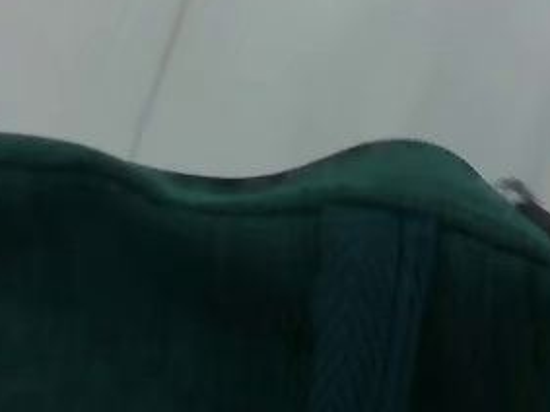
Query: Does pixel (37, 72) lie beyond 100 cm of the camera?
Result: no
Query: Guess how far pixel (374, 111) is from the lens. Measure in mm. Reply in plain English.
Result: In camera coordinates, pixel (374, 111) has a depth of 940 mm.
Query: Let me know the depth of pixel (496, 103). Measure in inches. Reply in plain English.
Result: Measured from the camera, pixel (496, 103) is 45.2 in away.
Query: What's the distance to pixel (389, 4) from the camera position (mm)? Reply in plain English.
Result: Pixel (389, 4) has a depth from the camera of 912 mm.
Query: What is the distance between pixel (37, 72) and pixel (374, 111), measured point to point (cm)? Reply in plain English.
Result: Taking depth into account, pixel (37, 72) and pixel (374, 111) are 38.1 cm apart.
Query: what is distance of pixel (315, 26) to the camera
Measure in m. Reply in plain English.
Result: Pixel (315, 26) has a depth from the camera of 0.832 m.
